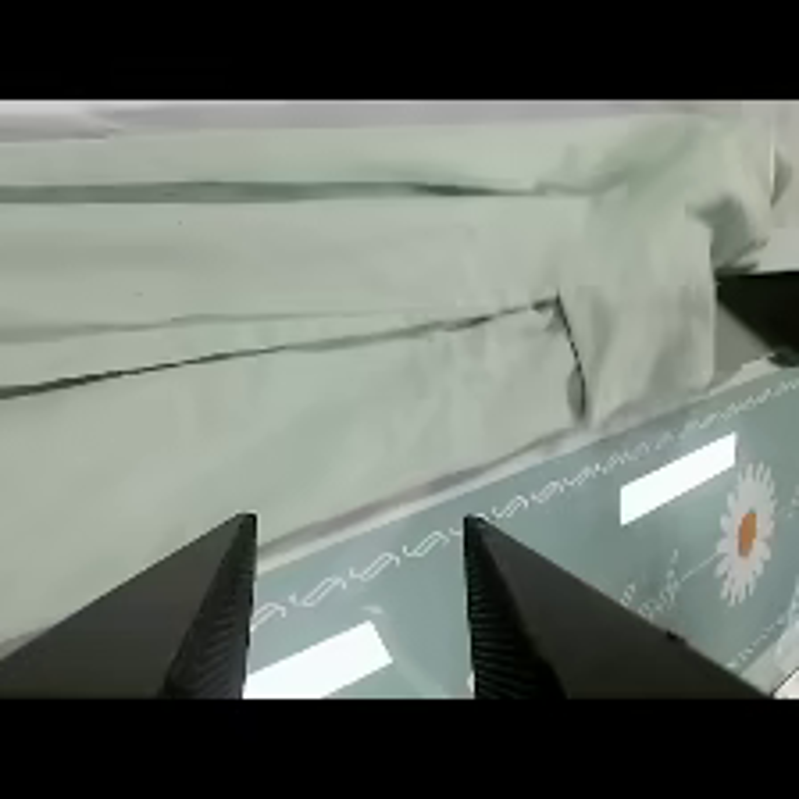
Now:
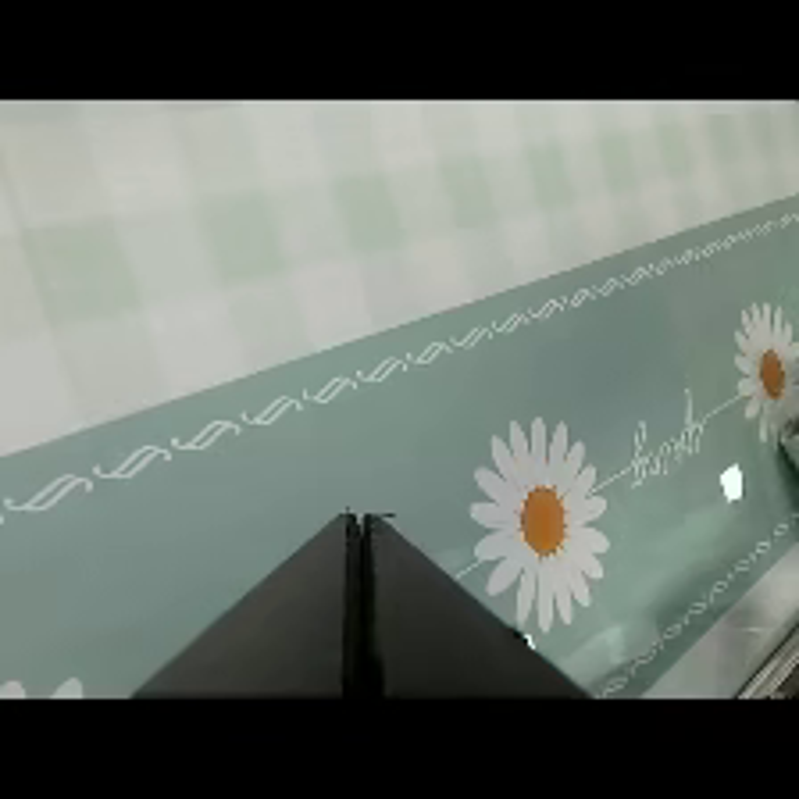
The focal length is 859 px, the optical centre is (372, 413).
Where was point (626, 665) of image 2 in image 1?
out of view
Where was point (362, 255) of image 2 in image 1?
[432, 431]
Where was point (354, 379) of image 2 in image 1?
[396, 559]
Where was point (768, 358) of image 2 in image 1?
[748, 518]
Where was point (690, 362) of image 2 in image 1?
[684, 524]
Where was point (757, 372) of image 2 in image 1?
[736, 532]
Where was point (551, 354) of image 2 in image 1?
[571, 524]
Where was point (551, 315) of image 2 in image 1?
[580, 485]
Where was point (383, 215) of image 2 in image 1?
[460, 389]
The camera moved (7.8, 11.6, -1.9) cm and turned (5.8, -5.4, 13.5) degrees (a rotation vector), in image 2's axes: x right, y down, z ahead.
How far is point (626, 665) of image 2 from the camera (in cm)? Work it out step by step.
Match in image 1: out of view, so can't triangulate
Estimated depth ≈ 52.2 cm
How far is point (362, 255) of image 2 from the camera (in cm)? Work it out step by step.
Match in image 1: (432, 431)
Lens distortion: small
With the camera's turn undone = (432, 431) rotated by (-5.8, 5.4, -13.5) degrees = (527, 494)
Parallax in y = 494 - 255 = 239 px
Pixels from centre = 494 - 413 = 81 px
Depth = (focal length × move down - pixels from centre × move ahead) / parallax = (859 × 11.6 - 81 × (-1.9)) / 239 = (9964.4 - (-153.9)) / 239 = 10118.3 / 239 = 42.3 cm
